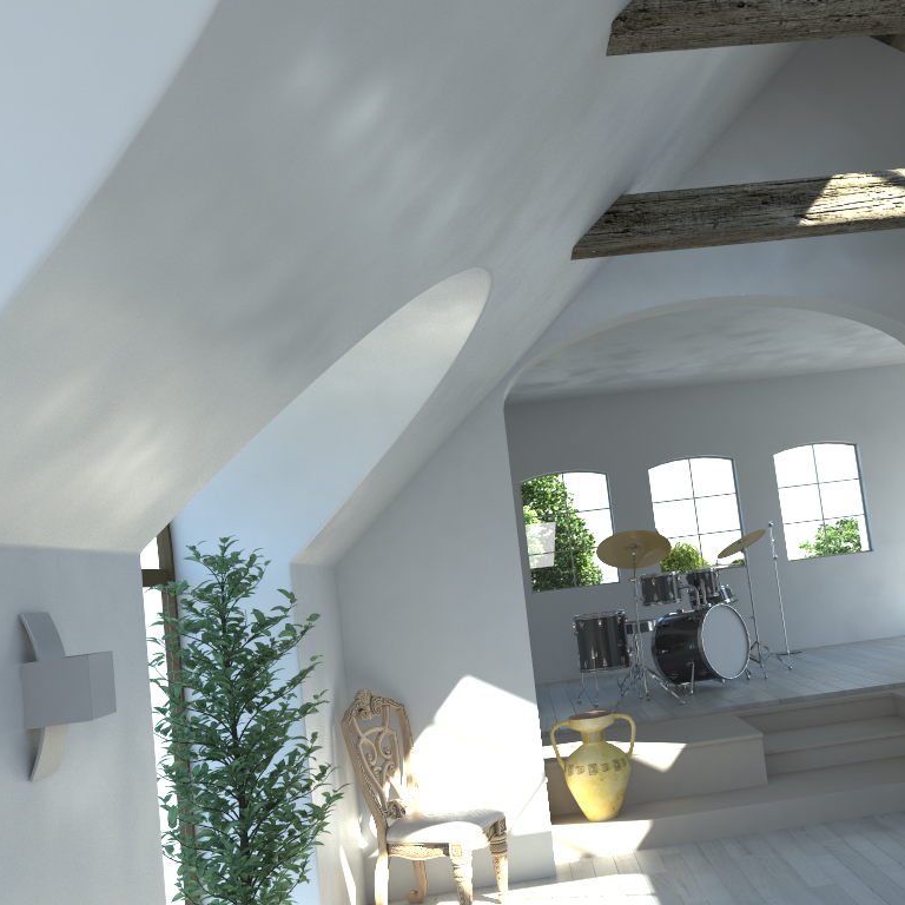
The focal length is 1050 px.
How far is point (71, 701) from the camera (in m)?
2.046
